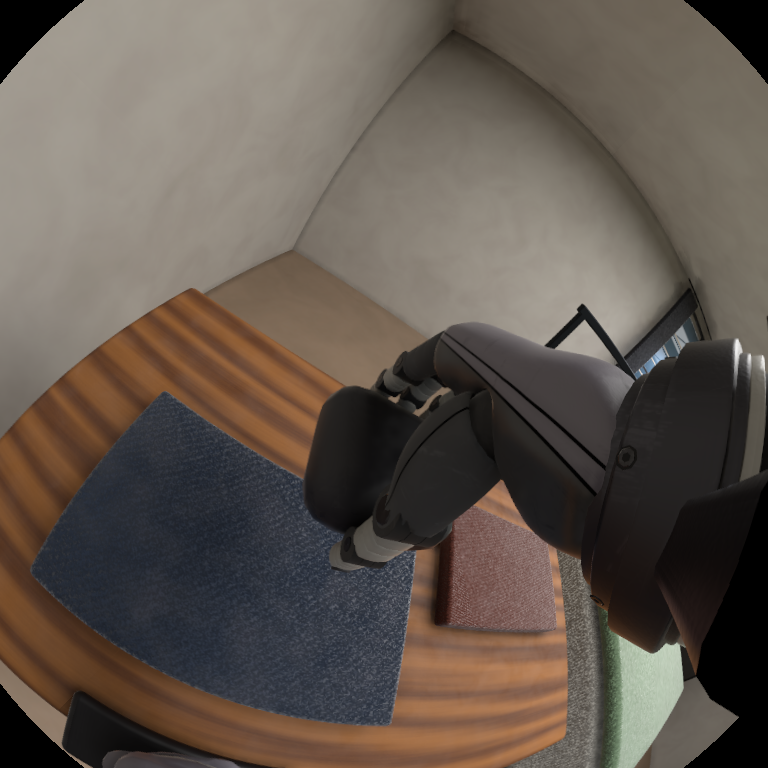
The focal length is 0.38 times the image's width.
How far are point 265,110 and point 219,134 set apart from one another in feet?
0.887

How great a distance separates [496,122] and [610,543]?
9.374 feet

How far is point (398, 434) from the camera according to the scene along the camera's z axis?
0.506ft

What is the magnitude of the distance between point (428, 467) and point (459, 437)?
0.041 ft

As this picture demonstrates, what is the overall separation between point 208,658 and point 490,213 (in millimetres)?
2819

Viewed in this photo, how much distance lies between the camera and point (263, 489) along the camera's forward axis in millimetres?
257

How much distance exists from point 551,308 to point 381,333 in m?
1.706

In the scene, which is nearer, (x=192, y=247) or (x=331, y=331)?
(x=192, y=247)

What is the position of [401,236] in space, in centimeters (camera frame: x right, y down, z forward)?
(15.6, -131.2, 238.6)

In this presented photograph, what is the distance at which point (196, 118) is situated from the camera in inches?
21.49

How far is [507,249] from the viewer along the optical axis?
2.283m

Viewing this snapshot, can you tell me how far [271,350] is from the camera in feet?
1.429

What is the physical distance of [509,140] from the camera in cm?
169.8

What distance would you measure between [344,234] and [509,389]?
2.772 meters

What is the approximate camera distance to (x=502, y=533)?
416 millimetres

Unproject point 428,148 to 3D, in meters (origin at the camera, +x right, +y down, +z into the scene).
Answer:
(0.371, -1.963, 1.878)

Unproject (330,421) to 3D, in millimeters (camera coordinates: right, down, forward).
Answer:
(-27, 19, 146)

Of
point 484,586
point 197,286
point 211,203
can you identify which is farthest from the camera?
point 197,286

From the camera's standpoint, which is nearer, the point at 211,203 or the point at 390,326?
the point at 211,203

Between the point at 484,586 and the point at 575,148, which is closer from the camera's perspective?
the point at 484,586

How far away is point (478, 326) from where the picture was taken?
108 mm

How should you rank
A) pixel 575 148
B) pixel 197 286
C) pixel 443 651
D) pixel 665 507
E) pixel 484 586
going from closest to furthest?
1. pixel 665 507
2. pixel 443 651
3. pixel 484 586
4. pixel 197 286
5. pixel 575 148

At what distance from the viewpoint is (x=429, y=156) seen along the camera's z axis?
1.921 meters
